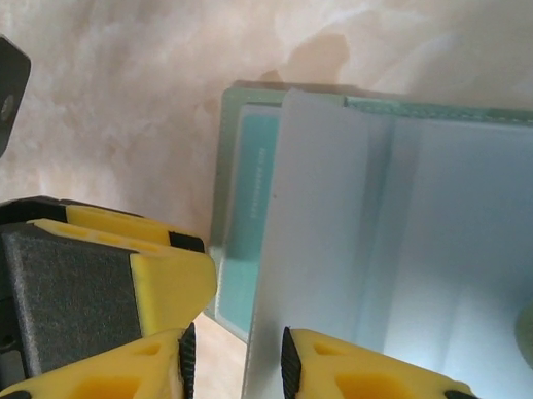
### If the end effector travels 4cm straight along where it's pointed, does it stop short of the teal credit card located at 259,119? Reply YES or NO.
YES

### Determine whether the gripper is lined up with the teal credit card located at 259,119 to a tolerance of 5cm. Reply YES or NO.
YES

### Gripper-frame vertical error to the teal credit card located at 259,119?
3.1cm up

